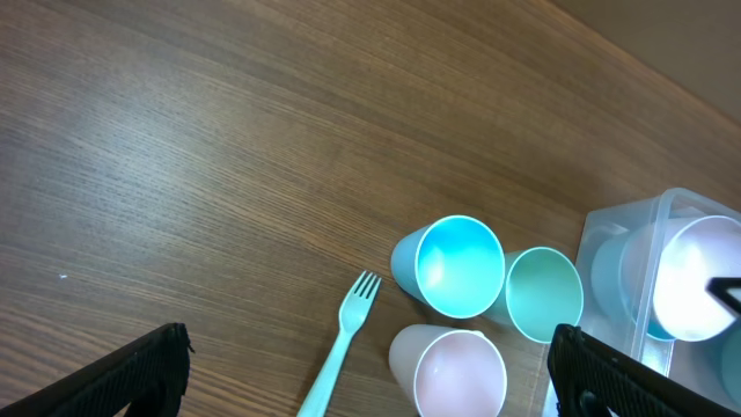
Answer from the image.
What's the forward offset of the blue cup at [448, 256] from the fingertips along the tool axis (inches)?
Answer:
Around 9 inches.
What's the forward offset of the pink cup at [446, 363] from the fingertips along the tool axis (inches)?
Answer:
Around 5 inches.
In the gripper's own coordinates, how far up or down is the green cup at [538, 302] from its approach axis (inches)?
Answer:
6 inches down.
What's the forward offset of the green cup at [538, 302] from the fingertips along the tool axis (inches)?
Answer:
Around 8 inches.
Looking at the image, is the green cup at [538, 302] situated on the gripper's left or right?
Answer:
Right.
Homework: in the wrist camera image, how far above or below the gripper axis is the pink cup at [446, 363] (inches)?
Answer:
6 inches down.
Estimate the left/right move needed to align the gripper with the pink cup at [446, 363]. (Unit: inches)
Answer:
2 inches right.
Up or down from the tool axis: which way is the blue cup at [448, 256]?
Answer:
Down.
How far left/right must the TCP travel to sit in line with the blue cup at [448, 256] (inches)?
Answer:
3 inches right.
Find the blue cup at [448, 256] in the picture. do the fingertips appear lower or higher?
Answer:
Lower.
